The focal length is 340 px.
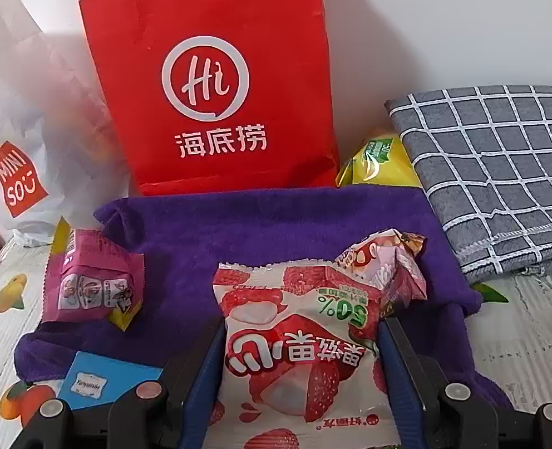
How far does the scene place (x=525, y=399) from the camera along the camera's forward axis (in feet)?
0.534

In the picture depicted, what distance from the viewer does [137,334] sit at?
0.262m

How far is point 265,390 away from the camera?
0.304 feet

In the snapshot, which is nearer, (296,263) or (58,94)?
(296,263)

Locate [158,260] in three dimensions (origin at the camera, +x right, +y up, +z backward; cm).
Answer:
(-12.0, -3.6, -33.5)

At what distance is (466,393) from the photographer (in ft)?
0.223

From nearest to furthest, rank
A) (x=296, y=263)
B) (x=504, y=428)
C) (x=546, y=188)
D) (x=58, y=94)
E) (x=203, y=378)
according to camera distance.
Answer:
(x=504, y=428), (x=203, y=378), (x=296, y=263), (x=546, y=188), (x=58, y=94)

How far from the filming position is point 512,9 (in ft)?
0.935

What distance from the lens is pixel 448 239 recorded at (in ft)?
0.849

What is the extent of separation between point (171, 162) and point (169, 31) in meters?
0.140

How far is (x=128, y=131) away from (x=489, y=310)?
1.243ft

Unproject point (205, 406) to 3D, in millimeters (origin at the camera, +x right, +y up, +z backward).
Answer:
(-20, -49, -83)

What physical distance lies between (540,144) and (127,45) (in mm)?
454

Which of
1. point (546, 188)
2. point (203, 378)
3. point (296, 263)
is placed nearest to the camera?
point (203, 378)

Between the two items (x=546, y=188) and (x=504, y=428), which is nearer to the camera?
(x=504, y=428)

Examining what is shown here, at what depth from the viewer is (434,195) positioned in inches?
11.08

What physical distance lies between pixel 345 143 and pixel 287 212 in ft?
0.478

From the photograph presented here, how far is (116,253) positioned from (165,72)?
170 mm

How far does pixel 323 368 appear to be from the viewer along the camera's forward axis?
95 mm

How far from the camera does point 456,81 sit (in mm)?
359

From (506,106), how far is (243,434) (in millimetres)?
419

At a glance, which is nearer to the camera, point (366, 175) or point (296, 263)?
point (296, 263)

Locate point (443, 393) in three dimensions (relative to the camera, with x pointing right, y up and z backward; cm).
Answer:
(4.1, -4.2, -7.0)
